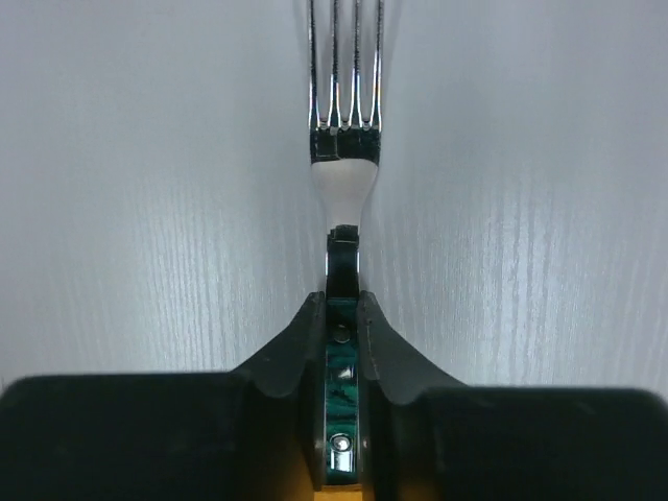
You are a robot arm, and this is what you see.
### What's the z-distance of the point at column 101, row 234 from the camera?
14.7 centimetres.

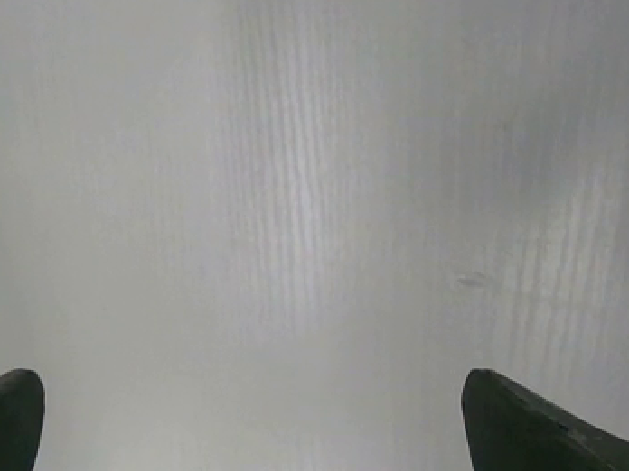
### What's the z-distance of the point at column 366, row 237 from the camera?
24.6 centimetres.

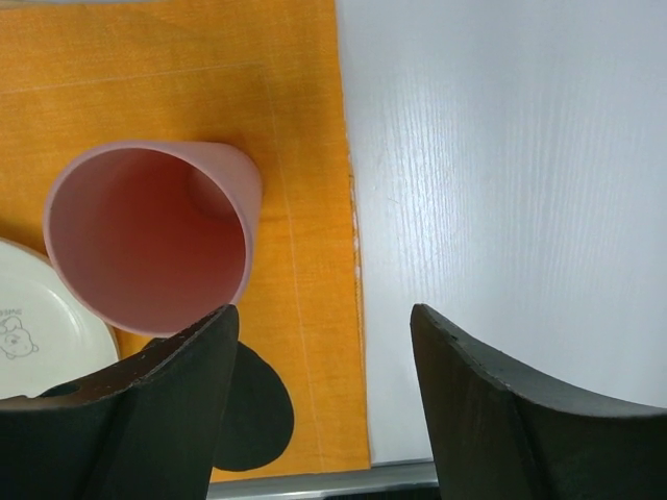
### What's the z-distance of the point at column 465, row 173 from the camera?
28.8 centimetres.

